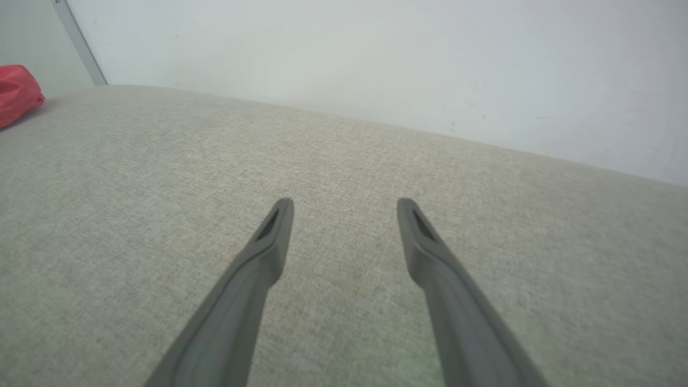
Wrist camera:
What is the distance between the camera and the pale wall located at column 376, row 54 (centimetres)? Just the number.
40.0
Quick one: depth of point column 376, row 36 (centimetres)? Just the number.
38.6
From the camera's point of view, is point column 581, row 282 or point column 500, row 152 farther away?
point column 500, row 152
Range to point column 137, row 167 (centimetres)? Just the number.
20.2
